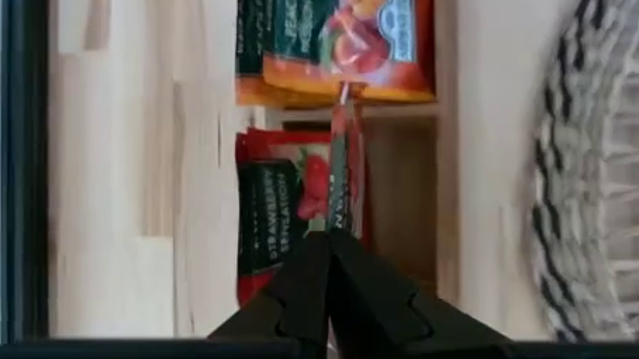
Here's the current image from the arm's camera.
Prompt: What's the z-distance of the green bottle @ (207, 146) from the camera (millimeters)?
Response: I don't see the green bottle anywhere in the frame.

Prompt: orange sachet visible? Write 1 for yes and 0 for no.
Response: 1

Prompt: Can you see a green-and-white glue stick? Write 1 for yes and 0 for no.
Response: 0

